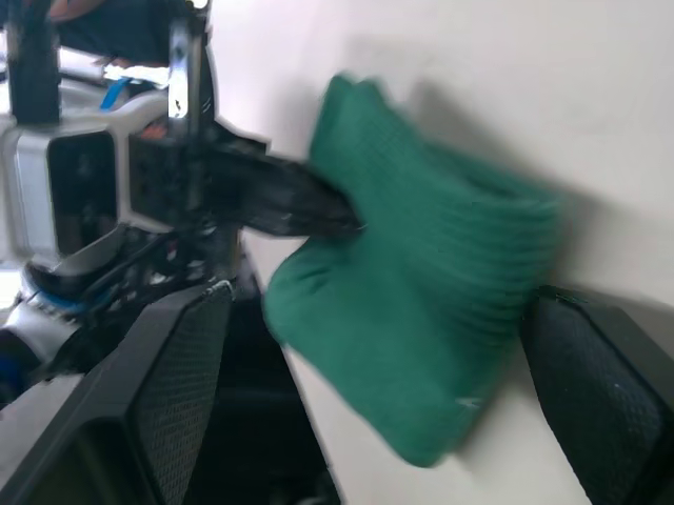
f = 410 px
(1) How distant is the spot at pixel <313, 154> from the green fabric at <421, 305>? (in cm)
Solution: About 7.7 centimeters
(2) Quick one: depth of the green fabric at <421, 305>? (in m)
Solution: About 0.108 meters
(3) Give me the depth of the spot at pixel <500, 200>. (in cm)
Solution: About 8.3 centimeters
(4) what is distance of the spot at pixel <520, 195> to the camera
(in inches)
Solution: About 3.5 inches
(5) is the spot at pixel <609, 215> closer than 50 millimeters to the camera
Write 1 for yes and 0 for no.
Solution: 0
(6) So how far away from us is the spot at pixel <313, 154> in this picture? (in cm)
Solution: About 15.6 centimeters
